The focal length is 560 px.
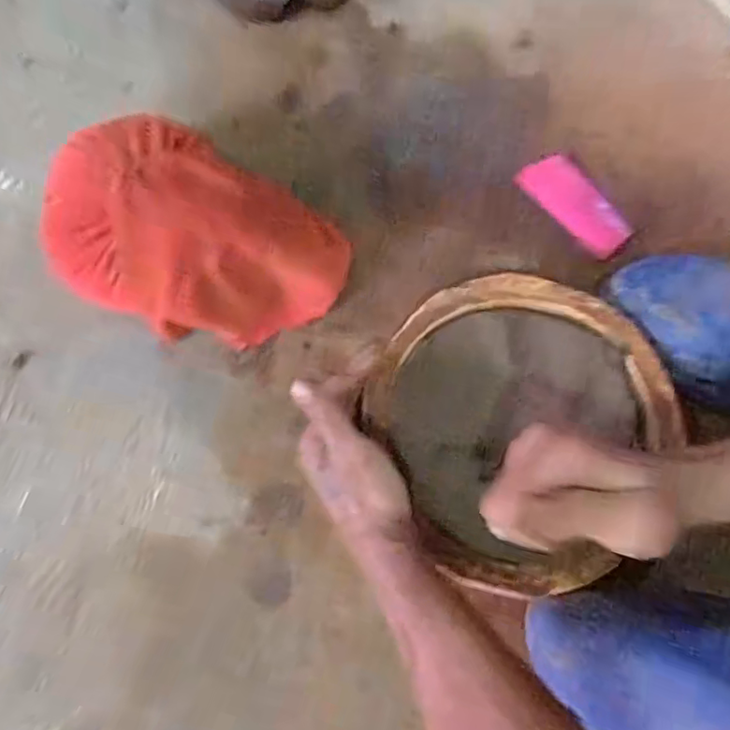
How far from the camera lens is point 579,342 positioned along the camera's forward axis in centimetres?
44.0

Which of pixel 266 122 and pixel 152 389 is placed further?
pixel 266 122

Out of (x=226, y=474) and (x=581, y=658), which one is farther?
(x=226, y=474)

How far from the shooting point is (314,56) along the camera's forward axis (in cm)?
55.9

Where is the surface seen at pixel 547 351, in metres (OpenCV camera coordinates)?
(0.142, -0.011, 0.440)

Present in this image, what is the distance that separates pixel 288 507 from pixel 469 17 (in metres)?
0.503

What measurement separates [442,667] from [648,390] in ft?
0.841

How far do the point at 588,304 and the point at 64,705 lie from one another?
1.637ft

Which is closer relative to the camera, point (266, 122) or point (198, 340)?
point (198, 340)

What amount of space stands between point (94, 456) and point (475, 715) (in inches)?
13.99

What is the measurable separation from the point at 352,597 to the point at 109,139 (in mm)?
415

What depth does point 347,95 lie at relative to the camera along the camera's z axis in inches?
22.24

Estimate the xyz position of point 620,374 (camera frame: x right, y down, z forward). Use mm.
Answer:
(194, 7, 429)

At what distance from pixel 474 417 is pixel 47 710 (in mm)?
383

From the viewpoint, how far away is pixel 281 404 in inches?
18.69

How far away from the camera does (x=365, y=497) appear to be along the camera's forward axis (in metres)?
0.365

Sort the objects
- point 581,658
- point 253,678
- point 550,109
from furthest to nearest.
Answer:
point 550,109 > point 253,678 > point 581,658

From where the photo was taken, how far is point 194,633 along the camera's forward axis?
43.3 cm

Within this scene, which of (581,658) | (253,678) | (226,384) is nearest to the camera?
(581,658)

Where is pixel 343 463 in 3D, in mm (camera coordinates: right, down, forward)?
(-15, 65, 373)

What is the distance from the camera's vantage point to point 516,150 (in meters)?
0.565

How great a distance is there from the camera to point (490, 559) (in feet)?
1.322

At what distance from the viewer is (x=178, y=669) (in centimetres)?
42.4
